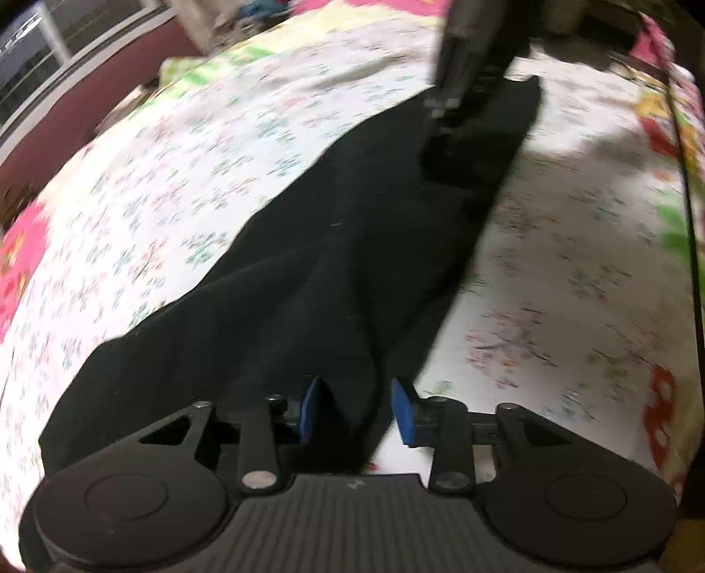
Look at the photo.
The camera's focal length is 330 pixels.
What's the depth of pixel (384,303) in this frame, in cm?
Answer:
18.9 cm
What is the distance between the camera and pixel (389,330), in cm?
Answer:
18.2 cm
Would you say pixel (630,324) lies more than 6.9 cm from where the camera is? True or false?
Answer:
True
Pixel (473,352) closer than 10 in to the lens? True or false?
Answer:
True
